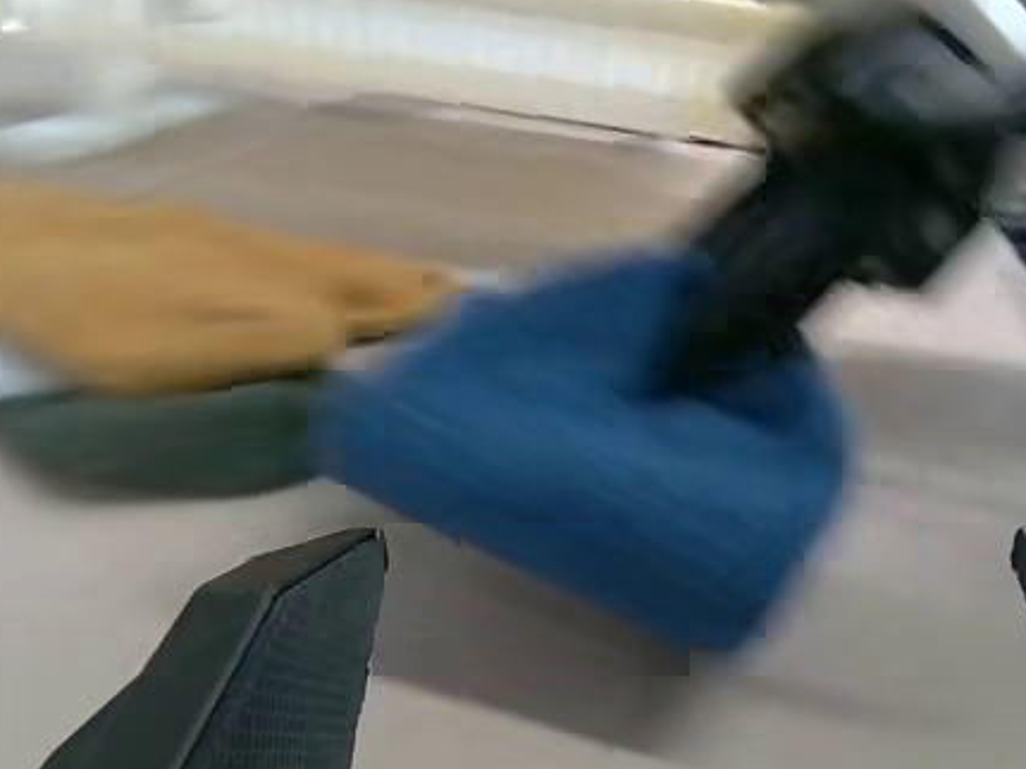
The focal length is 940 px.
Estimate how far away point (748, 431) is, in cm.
18.3
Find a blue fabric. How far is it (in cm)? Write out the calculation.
Pixel: (514, 431)
Opposite edges: (432, 332), (827, 517)
Apparent span = sqrt((827 - 432)^2 + (517 - 332)^2) = 436 px
Actual span: about 8.0 cm
Distance = focal length * actual span / apparent span = 940 * 8.0 / 436 = 17.2 cm
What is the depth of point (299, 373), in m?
0.236
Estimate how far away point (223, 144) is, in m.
0.471
